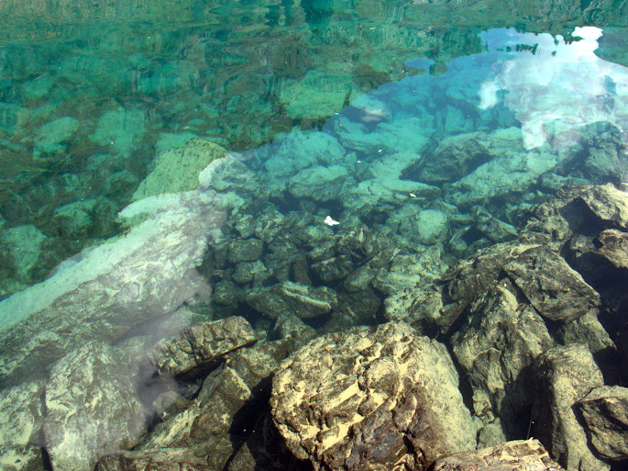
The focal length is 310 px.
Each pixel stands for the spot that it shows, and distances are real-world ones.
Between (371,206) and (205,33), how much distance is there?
20.3ft

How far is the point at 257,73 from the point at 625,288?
874cm

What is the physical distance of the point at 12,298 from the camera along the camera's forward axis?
19.5 feet

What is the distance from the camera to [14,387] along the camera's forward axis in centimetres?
480

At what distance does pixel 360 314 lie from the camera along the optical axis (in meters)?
5.64

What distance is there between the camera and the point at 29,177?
660 centimetres

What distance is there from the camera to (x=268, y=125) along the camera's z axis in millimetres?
9223

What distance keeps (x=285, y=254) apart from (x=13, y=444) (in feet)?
16.7

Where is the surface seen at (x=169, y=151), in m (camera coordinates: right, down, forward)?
(-3.64, -2.10, 7.96)

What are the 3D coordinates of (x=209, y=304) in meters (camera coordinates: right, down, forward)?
(-2.10, 1.38, 6.39)

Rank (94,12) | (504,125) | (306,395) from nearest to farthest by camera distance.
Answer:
1. (306,395)
2. (94,12)
3. (504,125)

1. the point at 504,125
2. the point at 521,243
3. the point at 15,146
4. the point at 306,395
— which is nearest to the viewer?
the point at 306,395

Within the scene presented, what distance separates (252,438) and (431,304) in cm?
319

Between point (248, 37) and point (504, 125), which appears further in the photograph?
point (504, 125)

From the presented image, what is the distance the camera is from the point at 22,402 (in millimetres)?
4579

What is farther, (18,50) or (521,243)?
(18,50)

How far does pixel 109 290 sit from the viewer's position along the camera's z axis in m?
6.26

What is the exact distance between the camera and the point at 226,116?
8227mm

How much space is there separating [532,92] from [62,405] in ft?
58.3

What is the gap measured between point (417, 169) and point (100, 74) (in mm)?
9246

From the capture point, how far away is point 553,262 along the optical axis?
15.2ft

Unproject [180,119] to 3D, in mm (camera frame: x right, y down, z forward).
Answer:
(-3343, -2893, 7896)

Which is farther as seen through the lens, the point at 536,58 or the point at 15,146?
the point at 536,58
